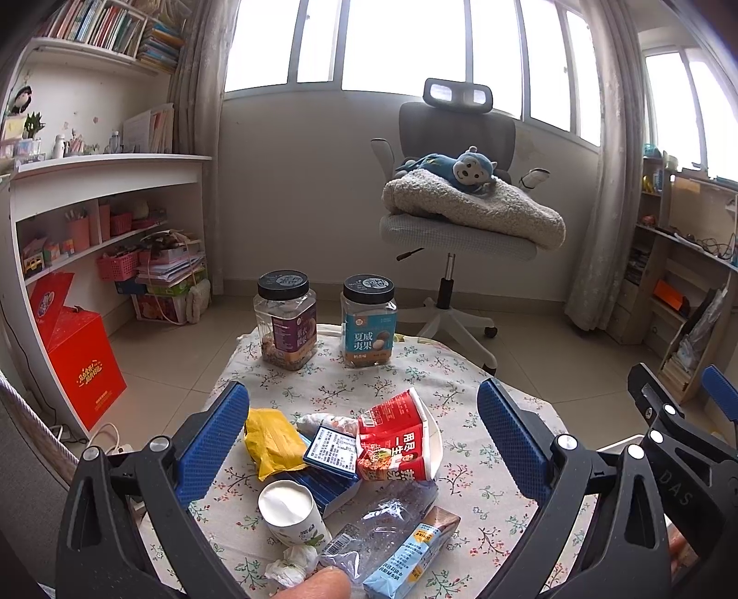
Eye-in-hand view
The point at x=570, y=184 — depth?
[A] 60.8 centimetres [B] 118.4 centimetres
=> B
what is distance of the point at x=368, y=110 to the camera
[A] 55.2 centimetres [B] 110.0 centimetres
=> B
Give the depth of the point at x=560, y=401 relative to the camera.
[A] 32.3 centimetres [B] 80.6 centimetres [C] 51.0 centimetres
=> B
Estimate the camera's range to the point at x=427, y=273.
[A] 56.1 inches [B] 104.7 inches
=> A
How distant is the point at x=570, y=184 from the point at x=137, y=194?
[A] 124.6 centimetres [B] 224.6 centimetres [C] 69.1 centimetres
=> B
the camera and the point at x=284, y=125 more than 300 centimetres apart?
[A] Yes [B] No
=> B
